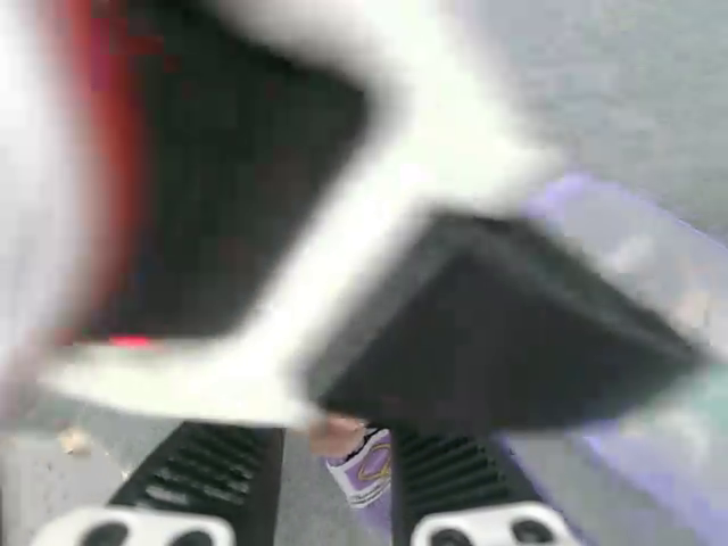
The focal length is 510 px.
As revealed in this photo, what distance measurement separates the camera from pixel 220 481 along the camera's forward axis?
85 millimetres

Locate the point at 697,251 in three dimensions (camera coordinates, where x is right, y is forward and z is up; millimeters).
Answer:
(178, 283, 12)

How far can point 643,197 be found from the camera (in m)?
0.301

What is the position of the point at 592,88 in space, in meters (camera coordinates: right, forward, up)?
(0.143, 0.338, 0.122)

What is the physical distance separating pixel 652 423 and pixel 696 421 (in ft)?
0.067

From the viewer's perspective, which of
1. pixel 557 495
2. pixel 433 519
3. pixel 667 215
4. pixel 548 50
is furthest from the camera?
pixel 548 50

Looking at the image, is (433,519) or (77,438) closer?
(433,519)

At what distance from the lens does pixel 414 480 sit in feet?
0.297

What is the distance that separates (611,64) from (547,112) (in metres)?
0.057

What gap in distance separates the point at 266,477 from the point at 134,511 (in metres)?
0.023

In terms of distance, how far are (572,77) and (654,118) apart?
0.193 feet

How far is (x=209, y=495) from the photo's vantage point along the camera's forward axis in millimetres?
82

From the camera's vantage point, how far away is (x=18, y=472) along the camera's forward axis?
27.9 centimetres

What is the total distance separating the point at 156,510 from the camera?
7.6 centimetres

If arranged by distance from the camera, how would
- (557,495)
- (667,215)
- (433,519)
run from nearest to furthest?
(433,519) → (557,495) → (667,215)

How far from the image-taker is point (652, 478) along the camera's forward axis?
0.242m

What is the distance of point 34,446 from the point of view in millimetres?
285

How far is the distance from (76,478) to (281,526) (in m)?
0.115

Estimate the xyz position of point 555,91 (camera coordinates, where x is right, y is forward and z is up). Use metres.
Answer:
(0.120, 0.341, 0.121)

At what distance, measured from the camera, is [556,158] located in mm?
320

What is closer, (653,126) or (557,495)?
(557,495)

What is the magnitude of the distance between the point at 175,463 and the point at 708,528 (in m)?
0.247

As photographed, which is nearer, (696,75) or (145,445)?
(145,445)
